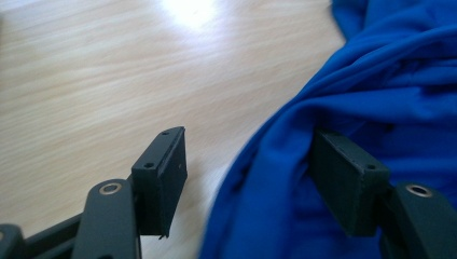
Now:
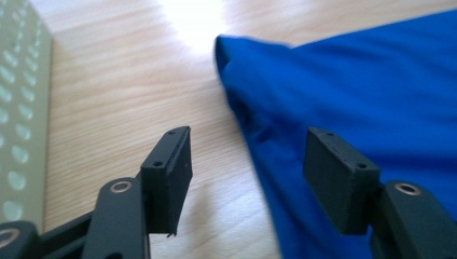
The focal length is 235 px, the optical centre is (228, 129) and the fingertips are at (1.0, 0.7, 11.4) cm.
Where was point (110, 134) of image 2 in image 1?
[55, 119]
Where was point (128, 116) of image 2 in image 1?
[78, 98]
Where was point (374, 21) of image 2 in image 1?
out of view
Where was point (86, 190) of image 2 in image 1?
[24, 179]
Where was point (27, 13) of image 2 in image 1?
out of view
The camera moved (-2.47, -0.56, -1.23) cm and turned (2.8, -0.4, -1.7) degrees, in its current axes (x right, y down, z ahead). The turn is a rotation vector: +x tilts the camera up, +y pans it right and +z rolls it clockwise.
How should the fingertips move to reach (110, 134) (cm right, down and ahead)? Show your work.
Same point in image 1: (55, 119)
Lens distortion: small
With the camera's turn undone = (55, 119) rotated by (-2.8, 0.4, 1.7) degrees = (58, 125)
Shift in x = 58 - 110 = -52 px
Pixels from centre = 58 - 228 = -170 px
Depth = (focal length * move right - pixels from centre * move ahead) / shift = (235 * (-2.47) - (-170) * (-1.23)) / (-52) = (-580.45 - 209.1) / (-52) = -789.55 / (-52) = 15.2 cm
Right of the camera = (x - centre x) * depth / focal length = (110 - 228) * 15.2 / 235 = -7.6 cm
Down from the camera = (y - centre y) * depth / focal length = (134 - 129) * 15.2 / 235 = 0.3 cm
Offset = (right, down, depth) - fingertips = (-7.6, 0.3, 15.2) - (1.0, 0.7, 11.4) = (-8.6, -0.4, 3.8) cm
Would the fingertips close on that exact spot? no
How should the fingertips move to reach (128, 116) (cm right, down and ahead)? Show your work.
Same point in image 1: (78, 98)
Lens distortion: small
With the camera's turn undone = (78, 98) rotated by (-2.8, 0.4, 1.7) degrees = (82, 105)
Shift in x = 82 - 128 = -46 px
Pixels from centre = 82 - 228 = -146 px
Depth = (focal length * move right - pixels from centre * move ahead) / shift = (235 * (-2.47) - (-146) * (-1.23)) / (-46) = (-580.45 - 179.58) / (-46) = -760.03 / (-46) = 16.5 cm
Right of the camera = (x - centre x) * depth / focal length = (128 - 228) * 16.5 / 235 = -7.0 cm
Down from the camera = (y - centre y) * depth / focal length = (116 - 129) * 16.5 / 235 = -0.9 cm
Offset = (right, down, depth) - fingertips = (-7.0, -0.9, 16.5) - (1.0, 0.7, 11.4) = (-8.0, -1.6, 5.1) cm
Would the fingertips close on that exact spot? no
